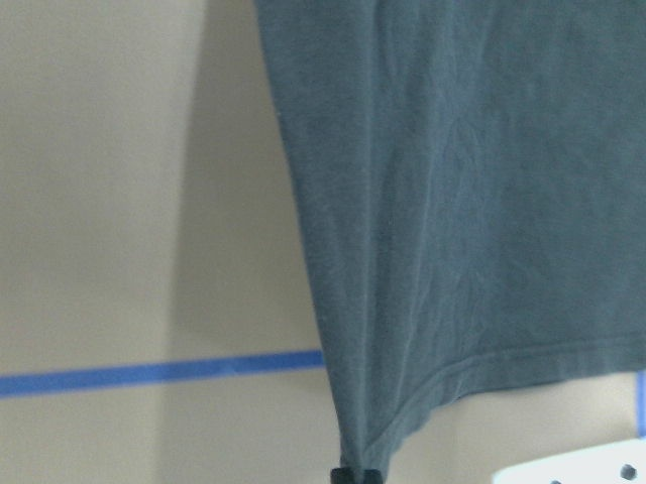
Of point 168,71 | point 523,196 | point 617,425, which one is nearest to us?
point 168,71

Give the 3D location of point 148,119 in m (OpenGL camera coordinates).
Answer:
(-0.084, 0.061, -0.226)

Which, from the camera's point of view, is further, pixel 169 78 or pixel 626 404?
pixel 626 404

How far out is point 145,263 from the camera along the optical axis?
225mm

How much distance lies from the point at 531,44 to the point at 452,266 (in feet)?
0.46

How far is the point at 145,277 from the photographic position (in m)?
0.23

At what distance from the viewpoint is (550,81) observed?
281 millimetres

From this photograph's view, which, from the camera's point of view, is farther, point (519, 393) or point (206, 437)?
point (519, 393)

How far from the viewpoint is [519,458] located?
0.29m

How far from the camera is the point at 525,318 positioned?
0.28 m

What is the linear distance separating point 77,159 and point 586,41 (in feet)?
0.96

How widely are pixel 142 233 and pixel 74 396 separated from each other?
0.08 m

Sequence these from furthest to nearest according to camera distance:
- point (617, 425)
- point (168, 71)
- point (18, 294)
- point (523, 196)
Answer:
point (617, 425)
point (523, 196)
point (168, 71)
point (18, 294)

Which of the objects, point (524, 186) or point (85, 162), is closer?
point (85, 162)

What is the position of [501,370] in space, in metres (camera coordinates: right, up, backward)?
(0.105, -0.074, -0.277)

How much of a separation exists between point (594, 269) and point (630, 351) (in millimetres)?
61

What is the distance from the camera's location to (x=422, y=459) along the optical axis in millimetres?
267

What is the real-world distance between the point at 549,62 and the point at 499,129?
0.177ft

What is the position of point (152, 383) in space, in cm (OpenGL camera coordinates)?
(-8.2, -6.7, -22.6)

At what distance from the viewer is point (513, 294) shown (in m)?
0.28

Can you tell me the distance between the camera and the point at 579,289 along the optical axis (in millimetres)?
287

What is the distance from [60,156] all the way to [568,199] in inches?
10.99

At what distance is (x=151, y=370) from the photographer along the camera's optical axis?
0.23 m
